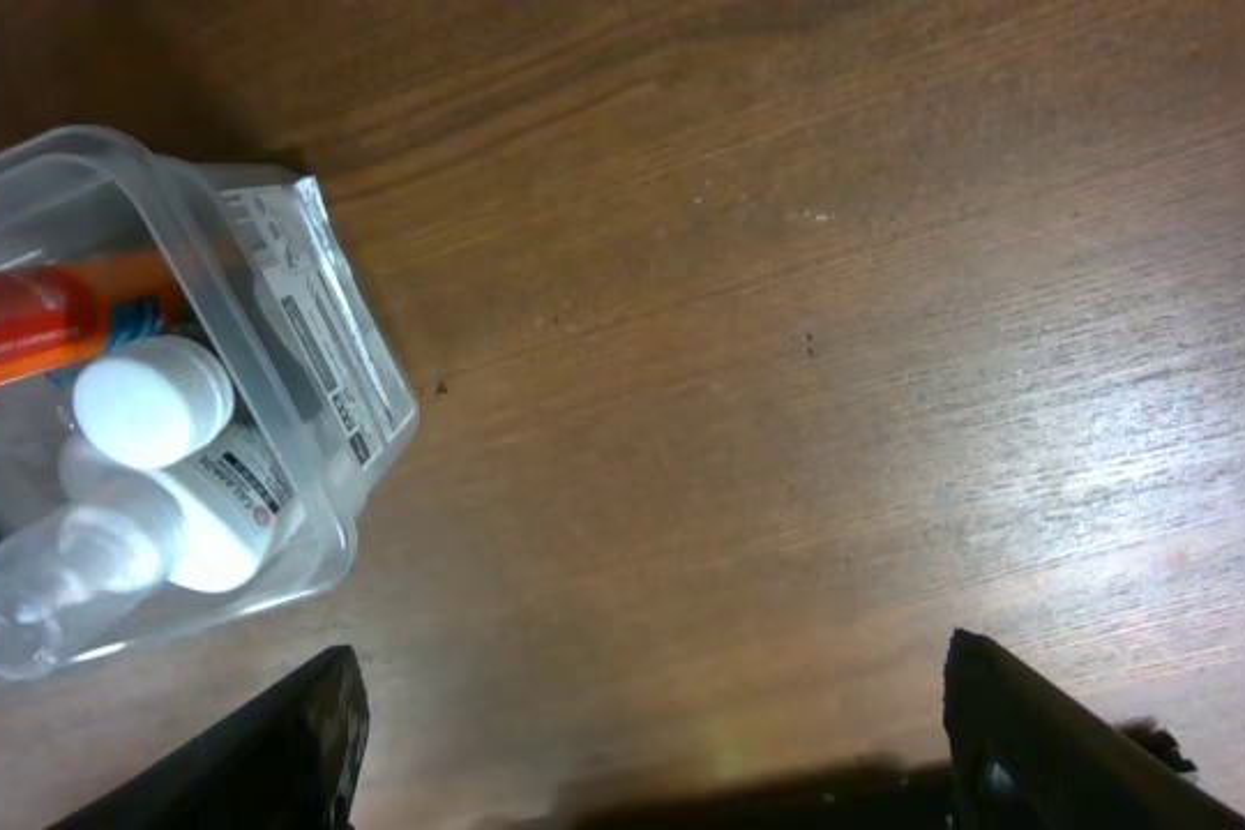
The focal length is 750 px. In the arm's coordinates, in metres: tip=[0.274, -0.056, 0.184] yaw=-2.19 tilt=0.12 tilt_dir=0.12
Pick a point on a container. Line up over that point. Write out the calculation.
Container: pixel (70, 199)
Spot straight below the gripper: (669, 330)
Offset right in the image ≈ -0.167 m
Offset up in the image ≈ 0.050 m
Image right, in the arm's axes = (cos(yaw), sin(yaw)) = (cos(-2.19), sin(-2.19)) = (-0.580, -0.814)
Image up, in the arm's axes = (-sin(yaw), cos(yaw)) = (0.814, -0.580)
Move = offset right × image right + offset up × image up = -0.167 × (-0.580, -0.814) + 0.050 × (0.814, -0.580) = (0.138, 0.107) m
Target = tip + move = (0.274, -0.056) + (0.138, 0.107) = (0.412, 0.051) m
Distance to move = √(0.138² + 0.107²) = 0.175 m
Lined up before the move (within 0.02 m)? 0.175 ≥ 0.02, so no
